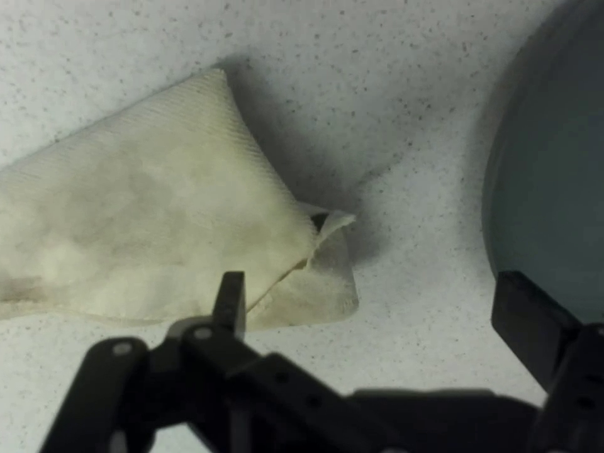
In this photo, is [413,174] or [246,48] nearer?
[246,48]

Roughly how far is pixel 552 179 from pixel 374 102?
0.114m

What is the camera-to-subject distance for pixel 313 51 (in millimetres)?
209

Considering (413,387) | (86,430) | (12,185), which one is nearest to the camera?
(86,430)

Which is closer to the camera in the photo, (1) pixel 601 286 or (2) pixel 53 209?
(2) pixel 53 209

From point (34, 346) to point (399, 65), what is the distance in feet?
0.824

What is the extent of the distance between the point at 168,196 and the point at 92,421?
136mm

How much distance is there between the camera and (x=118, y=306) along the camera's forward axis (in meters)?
0.232

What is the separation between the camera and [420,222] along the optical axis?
27.2cm

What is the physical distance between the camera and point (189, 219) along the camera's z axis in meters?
0.217

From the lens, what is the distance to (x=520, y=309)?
0.479 feet

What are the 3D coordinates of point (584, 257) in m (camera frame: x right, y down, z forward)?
(0.172, 0.019, 0.292)

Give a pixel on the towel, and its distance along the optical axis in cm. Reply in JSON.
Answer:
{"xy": [138, 219], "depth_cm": 21.2}

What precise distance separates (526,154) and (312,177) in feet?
0.373

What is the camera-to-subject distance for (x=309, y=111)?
0.732 feet

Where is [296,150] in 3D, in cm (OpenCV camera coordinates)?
(-0.3, -3.8, 23.2)

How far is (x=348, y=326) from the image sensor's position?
30.3 centimetres

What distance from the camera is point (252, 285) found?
0.240 meters
